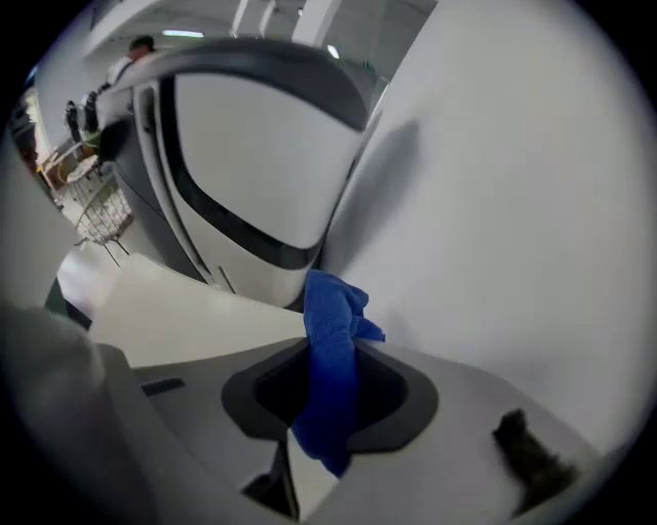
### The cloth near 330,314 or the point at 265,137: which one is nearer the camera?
the cloth near 330,314

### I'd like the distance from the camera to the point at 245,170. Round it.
8 in

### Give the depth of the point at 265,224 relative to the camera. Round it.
11 in

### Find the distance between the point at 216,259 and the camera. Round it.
14 in

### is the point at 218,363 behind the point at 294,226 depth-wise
no

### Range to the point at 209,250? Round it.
13 in

